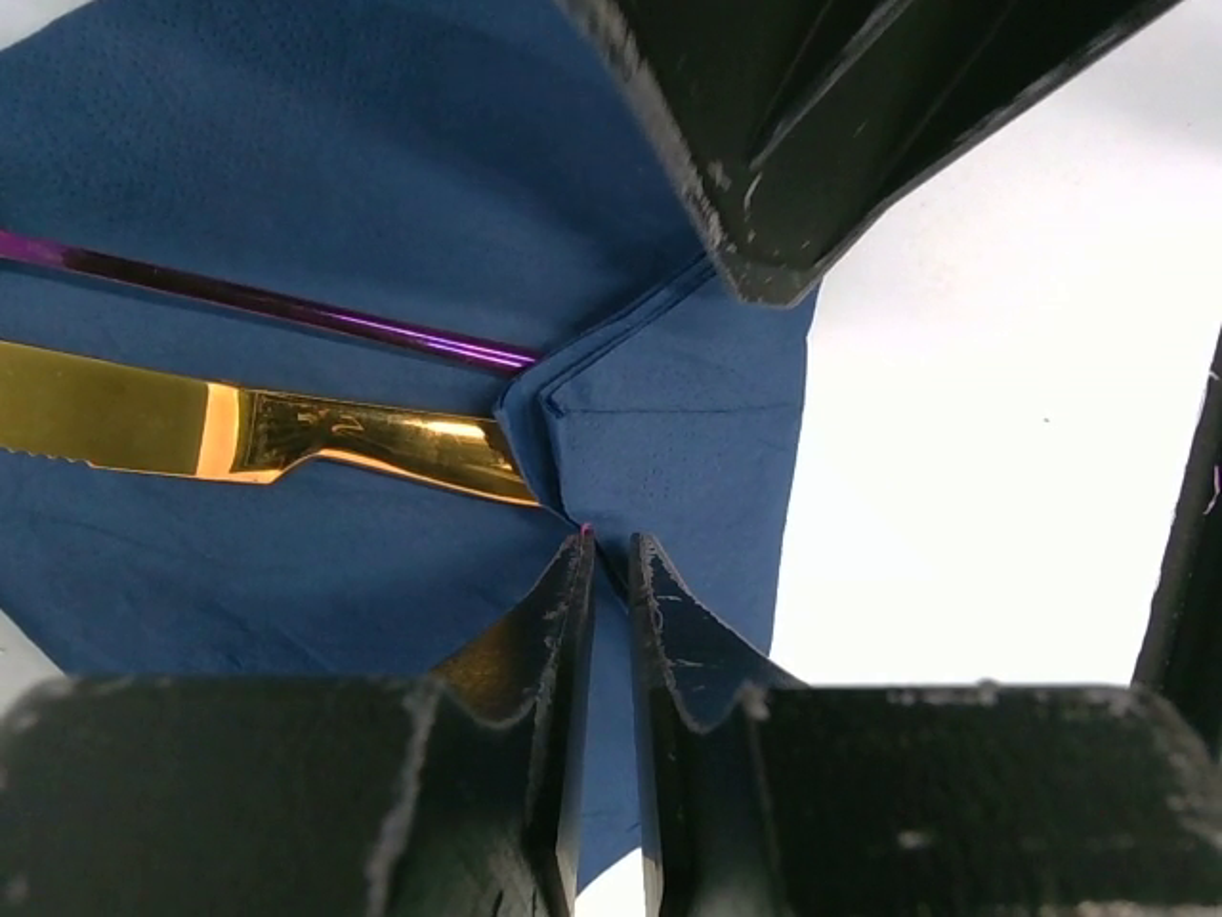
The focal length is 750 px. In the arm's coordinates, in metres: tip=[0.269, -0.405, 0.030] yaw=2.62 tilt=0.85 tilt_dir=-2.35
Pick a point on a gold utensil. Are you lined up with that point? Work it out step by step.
Gold utensil: at (230, 428)
Going straight down, the gripper lands at: (584, 537)
Offset right in the picture ≈ -0.071 m
Offset up in the picture ≈ 0.025 m
Picture right, in the arm's axes = (cos(yaw), sin(yaw)) = (cos(2.62), sin(2.62)) = (-0.867, 0.498)
Picture up, in the arm's axes = (-sin(yaw), cos(yaw)) = (-0.498, -0.867)
Move = offset right × picture right + offset up × picture up = -0.071 × (-0.867, 0.498) + 0.025 × (-0.498, -0.867) = (0.049, -0.057) m
Goal = tip + move = (0.269, -0.405) + (0.049, -0.057) = (0.318, -0.462) m
Length of the move = √(0.049² + (-0.057)²) = 0.075 m
Lined up (within 0.02 m)? 0.075 ≥ 0.02, so no
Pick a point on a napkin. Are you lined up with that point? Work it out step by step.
Napkin: at (380, 172)
Going straight down, the gripper lands at: (584, 537)
Offset right in the picture ≈ -0.042 m
Offset up in the picture ≈ 0.076 m
Picture right, in the arm's axes = (cos(yaw), sin(yaw)) = (cos(2.62), sin(2.62)) = (-0.867, 0.498)
Picture up, in the arm's axes = (-sin(yaw), cos(yaw)) = (-0.498, -0.867)
Move = offset right × picture right + offset up × picture up = -0.042 × (-0.867, 0.498) + 0.076 × (-0.498, -0.867) = (-0.001, -0.087) m
Goal = tip + move = (0.269, -0.405) + (-0.001, -0.087) = (0.268, -0.492) m
Length of the move = √((-0.001)² + (-0.087)²) = 0.087 m
Lined up (within 0.02 m)? 0.087 ≥ 0.02, so no
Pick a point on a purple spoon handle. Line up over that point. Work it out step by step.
Purple spoon handle: at (266, 302)
Going straight down, the gripper lands at: (584, 537)
Offset right in the picture ≈ -0.064 m
Offset up in the picture ≈ 0.050 m
Picture right, in the arm's axes = (cos(yaw), sin(yaw)) = (cos(2.62), sin(2.62)) = (-0.867, 0.498)
Picture up, in the arm's axes = (-sin(yaw), cos(yaw)) = (-0.498, -0.867)
Move = offset right × picture right + offset up × picture up = -0.064 × (-0.867, 0.498) + 0.050 × (-0.498, -0.867) = (0.031, -0.075) m
Goal = tip + move = (0.269, -0.405) + (0.031, -0.075) = (0.300, -0.480) m
Length of the move = √(0.031² + (-0.075)²) = 0.081 m
Lined up before the move (within 0.02 m)? 0.081 ≥ 0.02, so no
